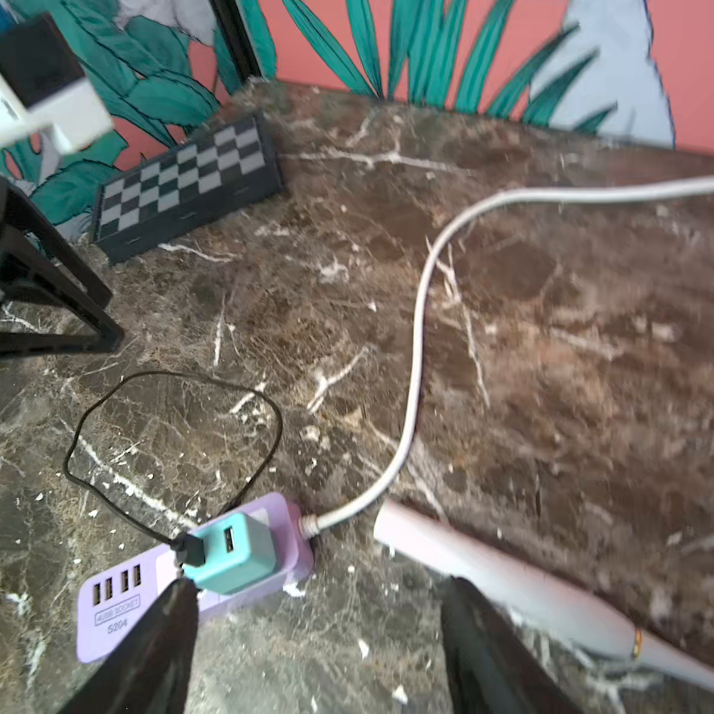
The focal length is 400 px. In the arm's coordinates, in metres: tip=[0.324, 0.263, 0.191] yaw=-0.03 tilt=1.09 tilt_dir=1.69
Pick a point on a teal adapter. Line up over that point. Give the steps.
Teal adapter: at (238, 539)
Going straight down, the gripper lands at: (400, 637)
Error right in the picture ≈ -0.072 m
Error up in the picture ≈ 0.038 m
Picture right, in the arm's axes = (cos(yaw), sin(yaw)) = (cos(-0.03), sin(-0.03)) = (1.000, -0.030)
Picture up, in the arm's axes = (-sin(yaw), cos(yaw)) = (0.030, 1.000)
Move = error right × picture right + error up × picture up = -0.072 × (1.000, -0.030) + 0.038 × (0.030, 1.000) = (-0.071, 0.040) m
Goal = tip + move = (0.324, 0.263) + (-0.071, 0.040) = (0.253, 0.303) m
Distance to move = √((-0.071)² + 0.040²) = 0.081 m
Lined up already (within 0.02 m)? 0.081 ≥ 0.02, so no
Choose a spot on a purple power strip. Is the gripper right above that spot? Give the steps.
Purple power strip: at (112, 608)
Going straight down, the gripper lands at: (400, 637)
Error right in the picture ≈ -0.182 m
Error up in the picture ≈ 0.014 m
Picture right, in the arm's axes = (cos(yaw), sin(yaw)) = (cos(-0.03), sin(-0.03)) = (1.000, -0.030)
Picture up, in the arm's axes = (-sin(yaw), cos(yaw)) = (0.030, 1.000)
Move = error right × picture right + error up × picture up = -0.182 × (1.000, -0.030) + 0.014 × (0.030, 1.000) = (-0.182, 0.019) m
Goal = tip + move = (0.324, 0.263) + (-0.182, 0.019) = (0.142, 0.282) m
Distance to move = √((-0.182)² + 0.019²) = 0.183 m
Lined up (within 0.02 m)? 0.183 ≥ 0.02, so no
